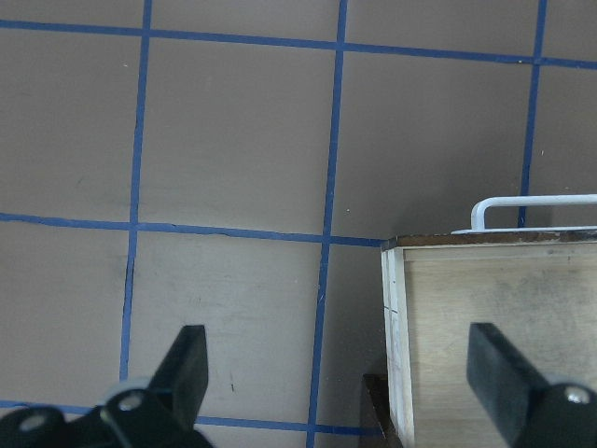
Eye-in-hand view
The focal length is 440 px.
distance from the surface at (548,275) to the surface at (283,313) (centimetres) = 30
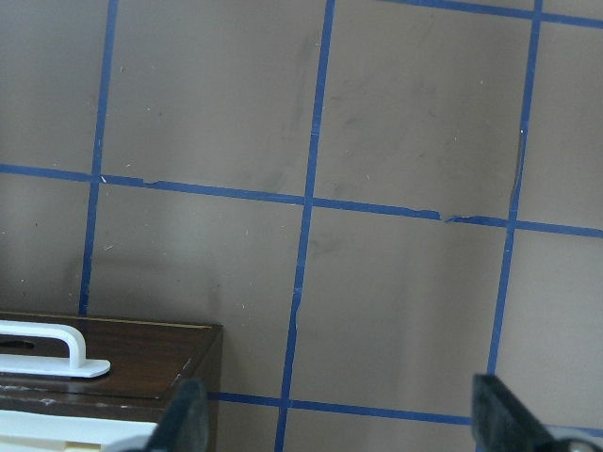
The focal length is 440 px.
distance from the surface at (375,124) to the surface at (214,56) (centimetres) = 20
